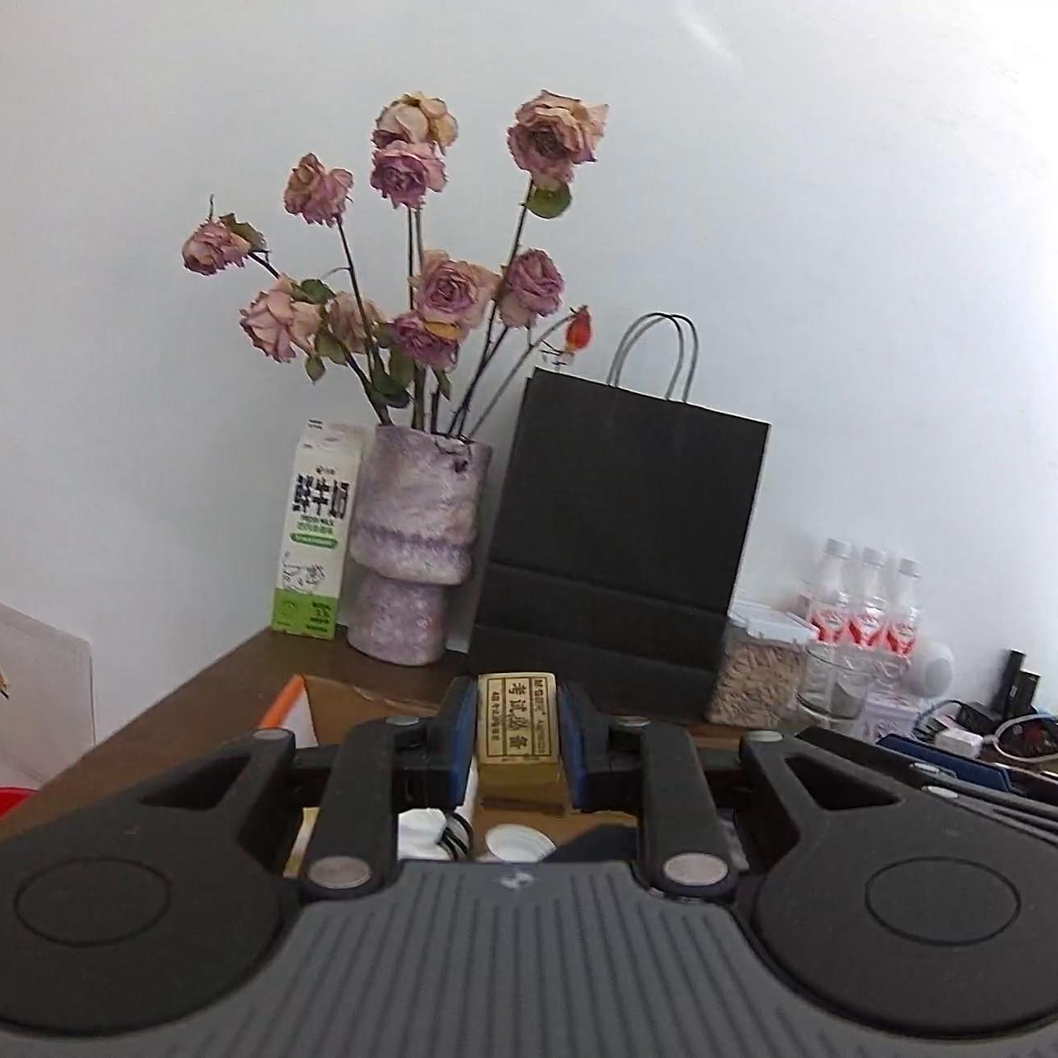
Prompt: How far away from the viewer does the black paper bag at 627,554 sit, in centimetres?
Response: Looks like 61.0 centimetres.

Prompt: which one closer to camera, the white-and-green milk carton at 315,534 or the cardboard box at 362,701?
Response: Going with the cardboard box.

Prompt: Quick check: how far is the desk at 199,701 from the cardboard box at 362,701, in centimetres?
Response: I get 17.2 centimetres.

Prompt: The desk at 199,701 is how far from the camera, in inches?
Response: 17.3 inches.

